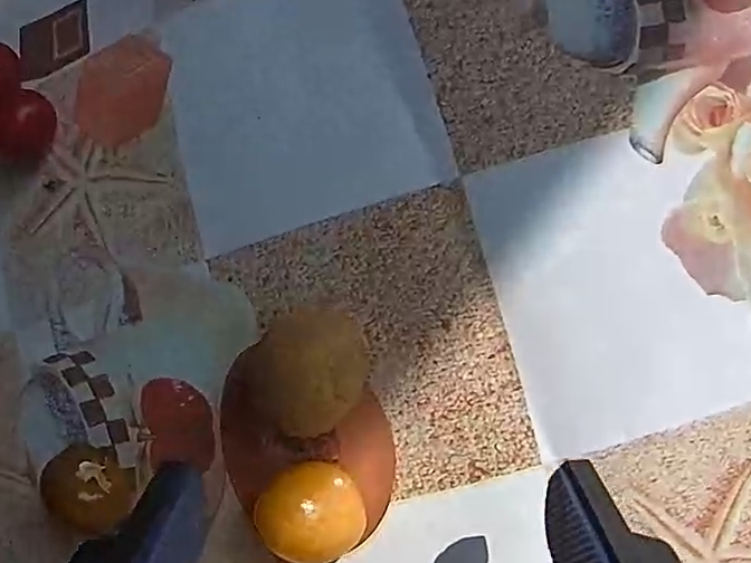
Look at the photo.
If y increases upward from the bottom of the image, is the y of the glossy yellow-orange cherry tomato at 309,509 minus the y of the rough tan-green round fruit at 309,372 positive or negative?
Negative
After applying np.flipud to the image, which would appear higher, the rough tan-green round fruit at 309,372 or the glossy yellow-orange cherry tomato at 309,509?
The glossy yellow-orange cherry tomato
